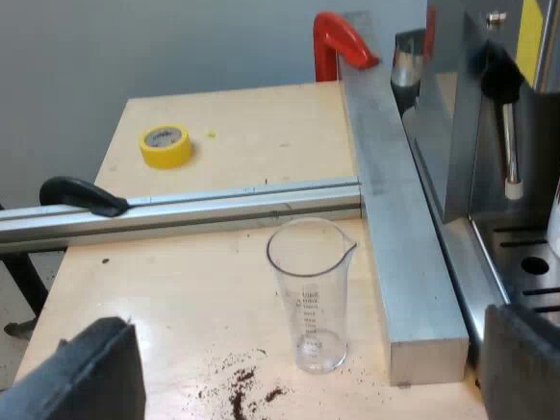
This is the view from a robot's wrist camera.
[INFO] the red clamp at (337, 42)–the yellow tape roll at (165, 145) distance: 237 millimetres.
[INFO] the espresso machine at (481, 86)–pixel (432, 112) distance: 94 millimetres.
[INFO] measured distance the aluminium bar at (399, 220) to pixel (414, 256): 42 millimetres.
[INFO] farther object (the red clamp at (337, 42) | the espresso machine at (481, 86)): The red clamp.
